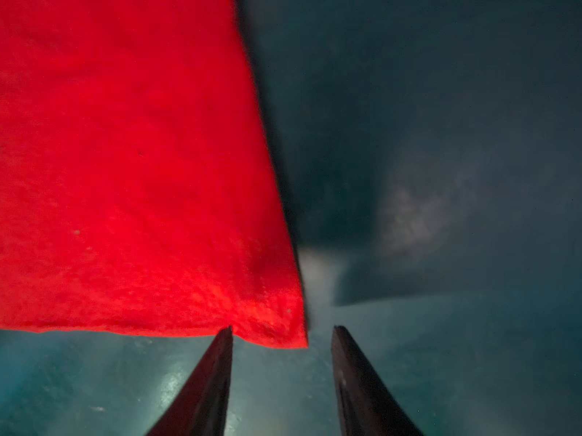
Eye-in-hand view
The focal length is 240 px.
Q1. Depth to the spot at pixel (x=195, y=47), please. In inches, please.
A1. That's 2.7 inches.

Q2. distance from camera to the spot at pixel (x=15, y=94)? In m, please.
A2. About 0.081 meters from the camera.

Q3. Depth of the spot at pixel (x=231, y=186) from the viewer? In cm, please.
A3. Close to 8.9 centimeters.

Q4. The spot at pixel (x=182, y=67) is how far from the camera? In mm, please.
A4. About 73 millimeters from the camera.

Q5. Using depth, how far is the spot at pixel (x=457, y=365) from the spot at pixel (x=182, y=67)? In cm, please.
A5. I get 15.6 centimeters.

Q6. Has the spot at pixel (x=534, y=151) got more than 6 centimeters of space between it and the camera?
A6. Yes

